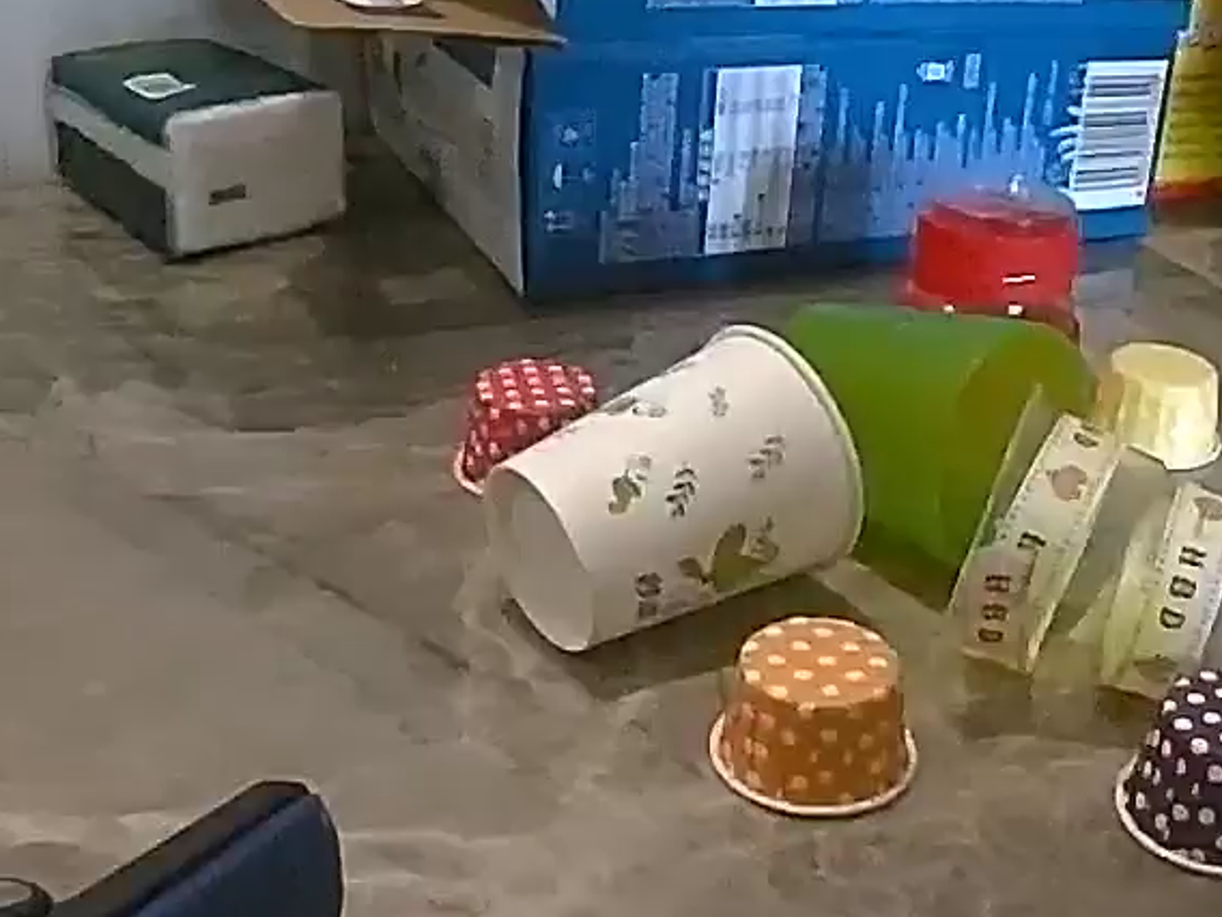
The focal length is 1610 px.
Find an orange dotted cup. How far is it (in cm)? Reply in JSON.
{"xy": [812, 715], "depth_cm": 36.4}
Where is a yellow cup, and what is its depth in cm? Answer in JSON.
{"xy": [1167, 401], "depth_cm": 54.5}
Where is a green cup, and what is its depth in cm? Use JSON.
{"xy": [936, 422], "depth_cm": 43.9}
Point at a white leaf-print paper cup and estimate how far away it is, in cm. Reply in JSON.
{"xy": [676, 483], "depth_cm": 40.6}
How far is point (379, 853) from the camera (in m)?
0.342
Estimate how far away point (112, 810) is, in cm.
34.0
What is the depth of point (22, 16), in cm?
69.6
